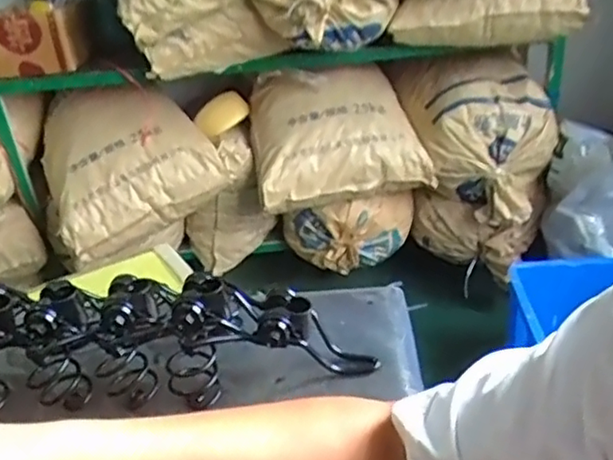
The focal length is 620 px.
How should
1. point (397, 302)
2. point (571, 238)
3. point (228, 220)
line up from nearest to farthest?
point (397, 302)
point (571, 238)
point (228, 220)

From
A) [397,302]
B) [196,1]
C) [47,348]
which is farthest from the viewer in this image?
[196,1]

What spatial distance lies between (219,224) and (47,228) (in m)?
0.466

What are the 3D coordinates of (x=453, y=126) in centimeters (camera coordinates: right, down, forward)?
(35.8, -25.2, 152.5)

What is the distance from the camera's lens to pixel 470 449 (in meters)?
0.315

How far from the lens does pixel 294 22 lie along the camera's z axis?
139.1 centimetres

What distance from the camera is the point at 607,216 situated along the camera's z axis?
1.475m

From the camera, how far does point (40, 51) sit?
152.2cm

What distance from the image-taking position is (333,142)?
1.560m

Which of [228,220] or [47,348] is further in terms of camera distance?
[228,220]

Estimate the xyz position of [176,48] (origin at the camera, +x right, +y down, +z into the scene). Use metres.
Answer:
(-0.310, -0.431, 1.488)

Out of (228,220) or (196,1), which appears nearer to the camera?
(196,1)

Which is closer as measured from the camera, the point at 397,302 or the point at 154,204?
the point at 397,302

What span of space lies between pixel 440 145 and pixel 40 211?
108.5 cm

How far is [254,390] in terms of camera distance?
0.549m

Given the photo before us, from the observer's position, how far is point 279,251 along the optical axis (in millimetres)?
1773

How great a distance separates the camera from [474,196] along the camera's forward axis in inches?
62.39

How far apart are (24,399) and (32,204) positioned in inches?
49.92

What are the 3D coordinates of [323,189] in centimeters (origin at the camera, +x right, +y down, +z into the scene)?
(4.4, -10.2, 158.9)

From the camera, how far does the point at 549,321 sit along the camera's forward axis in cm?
147.3

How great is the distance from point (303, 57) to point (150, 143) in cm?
44.6

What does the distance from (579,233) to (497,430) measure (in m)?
1.370

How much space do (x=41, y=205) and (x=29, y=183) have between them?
0.224 ft
